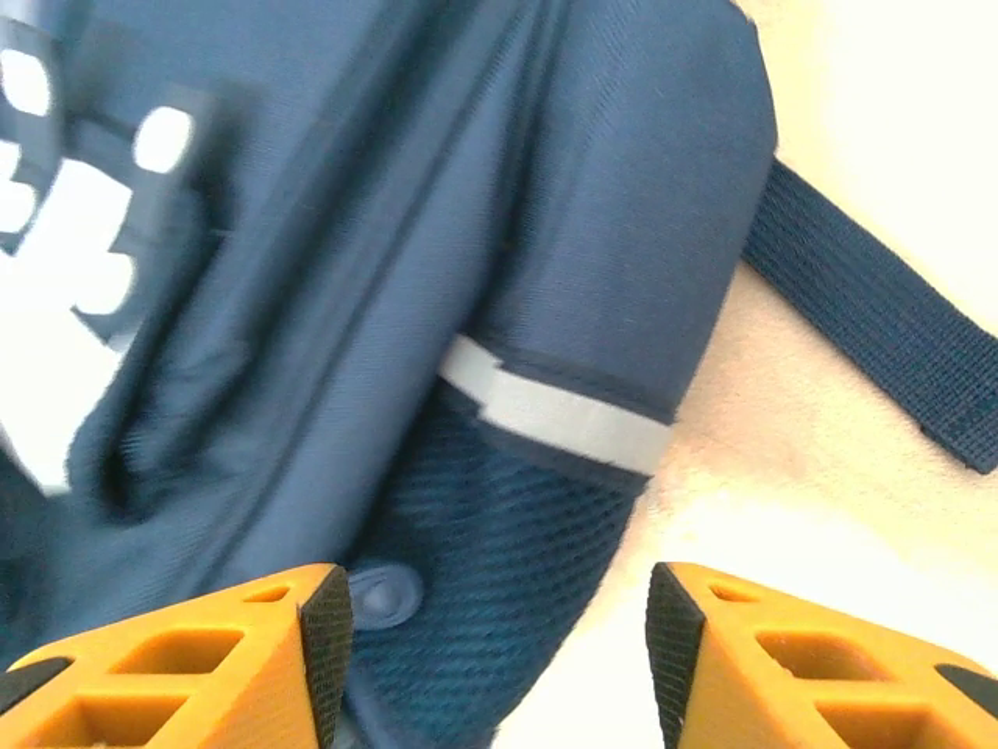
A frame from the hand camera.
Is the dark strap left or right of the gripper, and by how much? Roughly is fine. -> Approximately 9 centimeters right.
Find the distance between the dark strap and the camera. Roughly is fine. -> Maybe 15 centimeters.
